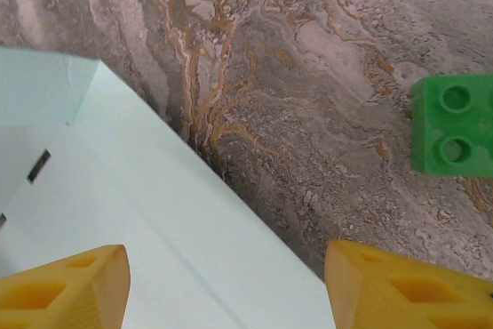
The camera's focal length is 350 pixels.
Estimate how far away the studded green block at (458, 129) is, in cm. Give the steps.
True size ≈ 3.1 cm
Edges: (458, 75), (458, 174)
Size in the image = 174 - 75 = 99 px
Distance from the camera = focal length · true size / size in the image = 350 · 3.1 / 99 = 11.0 cm
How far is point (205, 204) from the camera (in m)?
0.15
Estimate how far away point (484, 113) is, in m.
0.10
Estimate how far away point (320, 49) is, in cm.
13.9
